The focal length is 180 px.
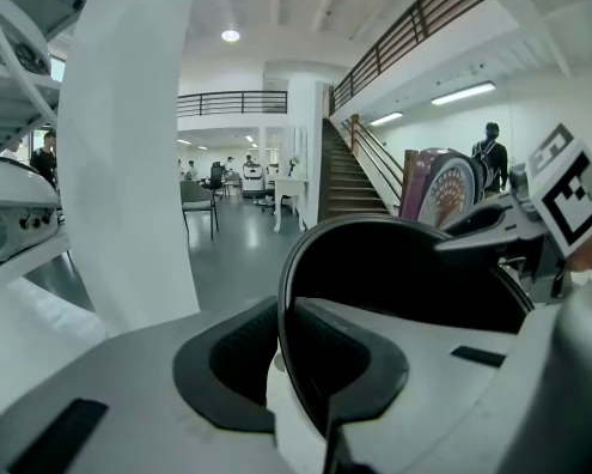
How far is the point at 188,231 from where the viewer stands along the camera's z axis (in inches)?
95.17

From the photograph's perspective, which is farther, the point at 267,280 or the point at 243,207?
the point at 243,207

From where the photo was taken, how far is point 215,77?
3841 millimetres

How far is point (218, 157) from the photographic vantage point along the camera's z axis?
194.72 inches

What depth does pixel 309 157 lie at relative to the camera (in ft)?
7.376

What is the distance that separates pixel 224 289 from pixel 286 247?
3.170 ft

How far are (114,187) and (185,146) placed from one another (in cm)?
601.7

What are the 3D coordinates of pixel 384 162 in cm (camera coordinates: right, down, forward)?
(157.0, -126.4, 282.3)

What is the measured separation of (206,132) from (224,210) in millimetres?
3114

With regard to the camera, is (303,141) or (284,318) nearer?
(284,318)

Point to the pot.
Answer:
(408, 266)

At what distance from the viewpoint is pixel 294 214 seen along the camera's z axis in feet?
11.136

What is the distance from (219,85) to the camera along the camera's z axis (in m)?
4.016

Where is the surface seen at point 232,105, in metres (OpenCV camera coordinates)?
(-1.907, -3.966, 4.396)

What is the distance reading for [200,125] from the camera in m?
4.454

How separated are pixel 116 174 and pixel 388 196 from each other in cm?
341.8

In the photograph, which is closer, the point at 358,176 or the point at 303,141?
the point at 303,141

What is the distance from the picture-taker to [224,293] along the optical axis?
1406 mm
